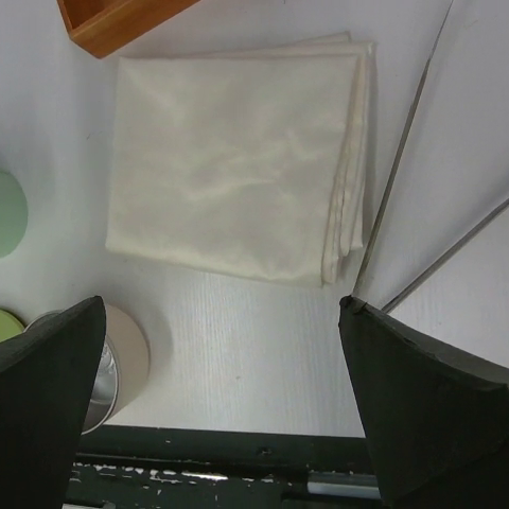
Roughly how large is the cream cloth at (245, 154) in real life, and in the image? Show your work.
True size ≈ 23.1 cm
Opposite edges: (113, 147), (363, 161)
Size in pixels = √((363 - 113)² + (161 - 147)²) = 250 px
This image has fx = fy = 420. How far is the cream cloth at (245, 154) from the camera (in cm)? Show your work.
Distance from the camera = focal length × true size / size in pixels = 420 × 23.1 / 250 = 38.8 cm
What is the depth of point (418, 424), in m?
0.089
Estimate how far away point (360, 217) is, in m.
0.331
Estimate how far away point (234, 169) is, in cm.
36.5
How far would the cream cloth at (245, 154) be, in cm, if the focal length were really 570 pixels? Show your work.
Distance from the camera = focal length × true size / size in pixels = 570 × 23.1 / 250 = 52.7 cm
